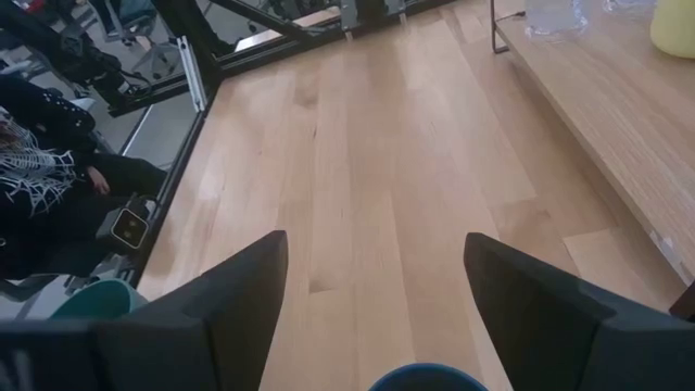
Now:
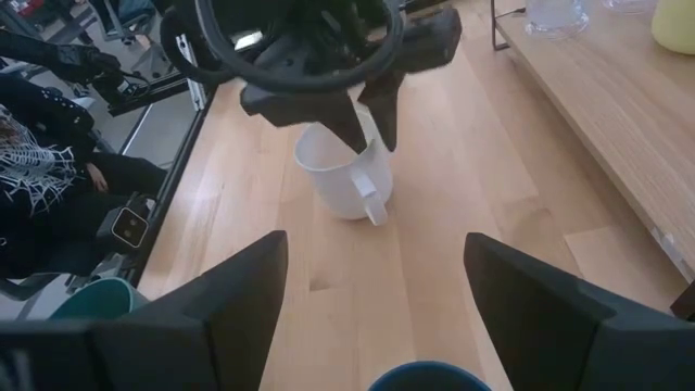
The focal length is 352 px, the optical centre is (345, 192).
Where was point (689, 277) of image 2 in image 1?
[686, 279]
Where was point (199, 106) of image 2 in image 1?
[199, 108]
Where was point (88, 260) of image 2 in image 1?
[87, 261]
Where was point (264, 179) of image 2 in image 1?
[264, 181]
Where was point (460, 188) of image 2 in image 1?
[460, 190]
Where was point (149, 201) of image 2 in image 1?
[148, 202]
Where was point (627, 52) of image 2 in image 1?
[625, 56]
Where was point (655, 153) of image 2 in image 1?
[653, 156]
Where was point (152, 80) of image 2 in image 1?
[153, 81]
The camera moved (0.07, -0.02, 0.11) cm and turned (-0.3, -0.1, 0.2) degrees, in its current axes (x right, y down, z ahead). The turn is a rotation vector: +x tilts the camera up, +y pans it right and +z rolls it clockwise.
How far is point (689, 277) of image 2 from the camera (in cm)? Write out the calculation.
Same point in image 1: (686, 279)
Lens distortion: small
Without the rotation = (686, 279) rotated by (0.3, 0.1, -0.2) degrees = (687, 276)
Parallax in x = 687 - 689 = -2 px, too small to triangulate
Depth ≈ 22.1 cm
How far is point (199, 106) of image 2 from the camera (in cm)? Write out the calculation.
Same point in image 1: (199, 108)
Lens distortion: small
Without the rotation = (199, 108) rotated by (0.3, 0.1, -0.2) degrees = (199, 107)
Parallax in y = 107 - 106 = 1 px, too small to triangulate
Depth ≈ 69.0 cm
